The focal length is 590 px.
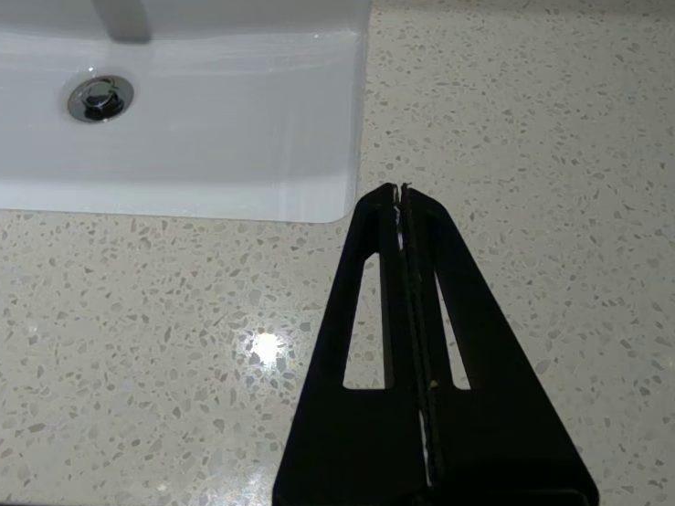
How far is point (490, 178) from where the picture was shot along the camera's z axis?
0.285 meters

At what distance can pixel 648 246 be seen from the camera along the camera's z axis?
26.2 cm

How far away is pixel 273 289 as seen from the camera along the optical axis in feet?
0.826

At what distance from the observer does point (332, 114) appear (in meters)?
0.487

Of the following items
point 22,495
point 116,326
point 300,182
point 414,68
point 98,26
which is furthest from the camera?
point 98,26

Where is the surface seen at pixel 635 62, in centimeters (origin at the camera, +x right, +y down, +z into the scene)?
(16.8, -10.8, 32.0)

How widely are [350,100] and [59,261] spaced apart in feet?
0.968

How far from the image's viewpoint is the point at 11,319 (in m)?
0.251

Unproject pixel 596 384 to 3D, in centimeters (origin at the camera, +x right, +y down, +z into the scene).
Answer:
(10.3, 5.3, 23.2)

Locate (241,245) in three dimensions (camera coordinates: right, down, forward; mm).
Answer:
(-43, -4, 264)

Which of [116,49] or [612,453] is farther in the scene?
[116,49]

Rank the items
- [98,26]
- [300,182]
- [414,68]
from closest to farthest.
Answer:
[414,68] → [300,182] → [98,26]

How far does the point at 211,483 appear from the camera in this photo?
0.698 ft

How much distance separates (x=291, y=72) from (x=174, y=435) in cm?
38.6

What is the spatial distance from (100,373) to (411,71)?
0.221 m

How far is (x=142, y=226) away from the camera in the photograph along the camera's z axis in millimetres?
271

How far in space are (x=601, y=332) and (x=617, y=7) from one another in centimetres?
21.7

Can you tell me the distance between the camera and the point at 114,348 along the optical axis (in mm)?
242

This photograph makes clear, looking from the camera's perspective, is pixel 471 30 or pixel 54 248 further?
pixel 471 30

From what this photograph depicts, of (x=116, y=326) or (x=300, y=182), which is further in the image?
(x=300, y=182)

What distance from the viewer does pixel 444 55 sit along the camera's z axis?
33.1 centimetres

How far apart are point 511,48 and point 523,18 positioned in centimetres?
2.9

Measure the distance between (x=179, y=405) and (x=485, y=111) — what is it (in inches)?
8.20
